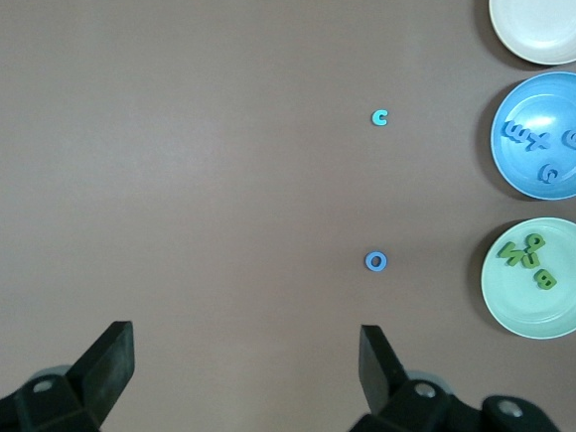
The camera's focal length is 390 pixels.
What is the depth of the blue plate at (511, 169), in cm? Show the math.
Actual span ≈ 19.2 cm
Edges: (538, 74), (538, 198)
Span in pixels = 198 − 74 = 124 px
Distance from the camera = focal length × actual span / span in pixels = 390 × 19.2 / 124 = 60.4 cm
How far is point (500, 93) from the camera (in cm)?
61.7
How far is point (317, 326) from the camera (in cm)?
65.1
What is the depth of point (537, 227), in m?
0.62
